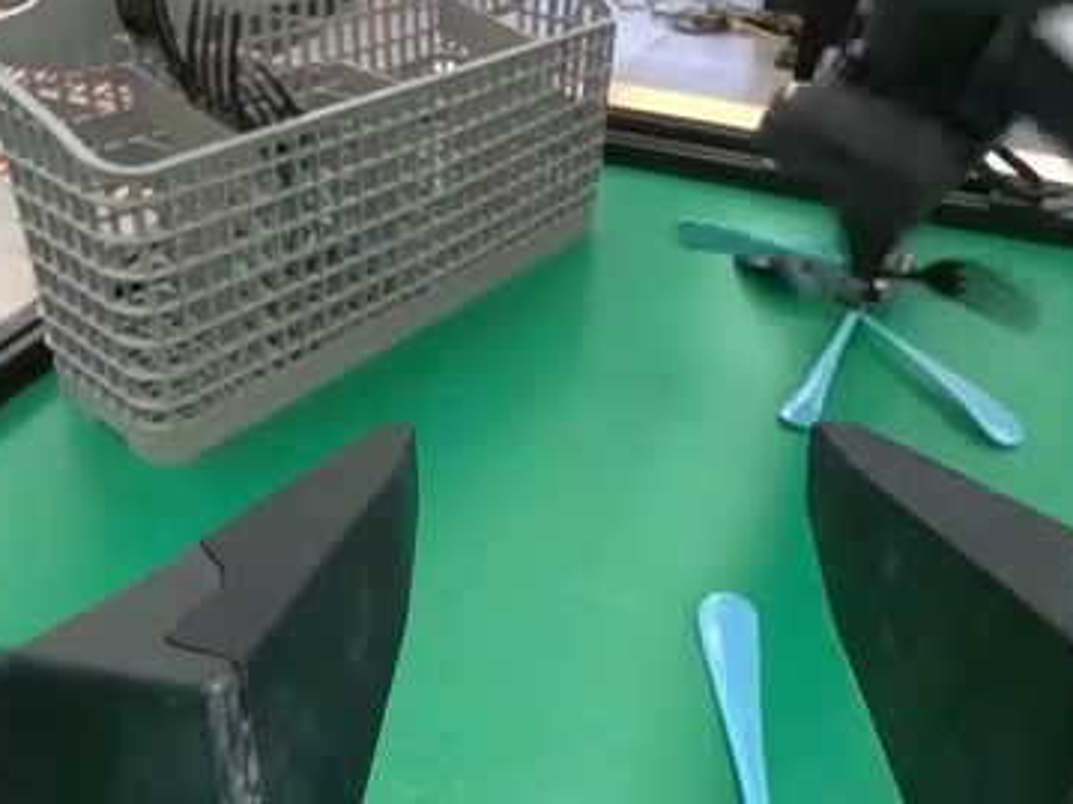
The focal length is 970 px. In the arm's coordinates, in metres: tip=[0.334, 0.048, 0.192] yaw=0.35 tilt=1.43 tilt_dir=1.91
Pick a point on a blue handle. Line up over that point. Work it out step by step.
Blue handle: pixel (736, 679)
Spot straight below the gripper: below the image
Gap right in the image ≈ 0.062 m
Gap up in the image ≈ 0.135 m
Image right, in the arm's axes = (cos(yaw), sin(yaw)) = (cos(0.35), sin(0.35)) = (0.939, 0.343)
Image up, in the arm's axes = (-sin(yaw), cos(yaw)) = (-0.343, 0.939)
Move = gap right × image right + gap up × image up = 0.062 × (0.939, 0.343) + 0.135 × (-0.343, 0.939) = (0.012, 0.148) m
Target = tip + move = (0.334, 0.048) + (0.012, 0.148) = (0.346, 0.196) m
Length of the move = √(0.012² + 0.148²) = 0.148 m
Lined up before the move (within 0.02 m)? 0.148 ≥ 0.02, so no
